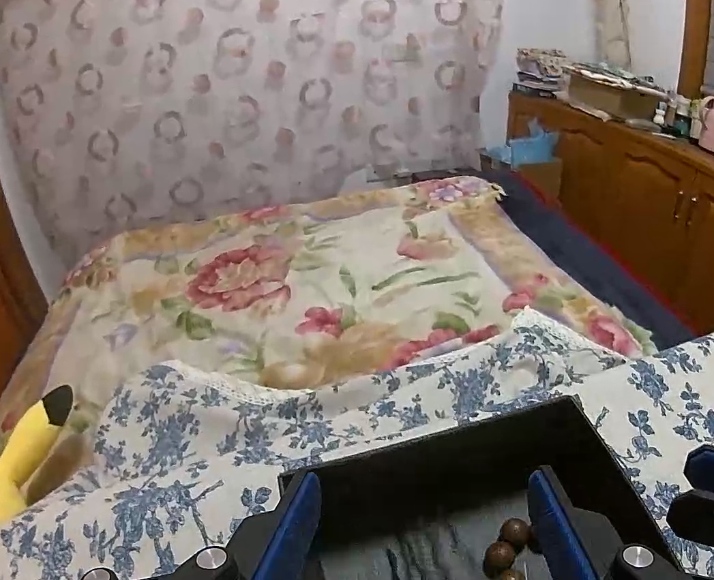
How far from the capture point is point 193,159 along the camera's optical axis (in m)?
1.737

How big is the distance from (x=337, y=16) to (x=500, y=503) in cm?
193.0

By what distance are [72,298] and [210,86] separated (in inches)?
43.57

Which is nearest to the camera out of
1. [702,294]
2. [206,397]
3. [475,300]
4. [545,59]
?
[206,397]

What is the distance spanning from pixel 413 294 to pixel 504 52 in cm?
168.7

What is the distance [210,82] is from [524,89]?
147.2 centimetres

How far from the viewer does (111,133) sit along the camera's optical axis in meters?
1.552

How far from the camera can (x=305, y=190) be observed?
1.966 meters

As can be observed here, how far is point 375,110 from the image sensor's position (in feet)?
6.028

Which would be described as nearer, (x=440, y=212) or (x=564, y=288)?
(x=564, y=288)

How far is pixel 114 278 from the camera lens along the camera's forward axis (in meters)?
0.975

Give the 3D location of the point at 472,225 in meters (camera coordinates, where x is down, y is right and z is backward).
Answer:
(-0.176, 0.296, -1.064)

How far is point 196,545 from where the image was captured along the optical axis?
17.5 cm

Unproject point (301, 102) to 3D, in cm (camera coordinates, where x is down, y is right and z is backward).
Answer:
(-84.5, -26.9, -174.5)

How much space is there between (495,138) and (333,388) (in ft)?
6.245

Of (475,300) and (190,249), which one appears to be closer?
(475,300)

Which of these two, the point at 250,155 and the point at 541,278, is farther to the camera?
the point at 250,155

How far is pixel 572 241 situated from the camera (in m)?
0.969

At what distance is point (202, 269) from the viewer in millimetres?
1023

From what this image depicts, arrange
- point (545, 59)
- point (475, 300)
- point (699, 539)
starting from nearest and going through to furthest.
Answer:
point (699, 539) → point (475, 300) → point (545, 59)

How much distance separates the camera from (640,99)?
1.248 m

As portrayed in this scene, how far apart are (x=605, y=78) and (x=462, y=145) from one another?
84.5cm

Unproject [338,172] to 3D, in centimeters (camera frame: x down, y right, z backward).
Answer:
(-56.7, -10.0, -196.2)
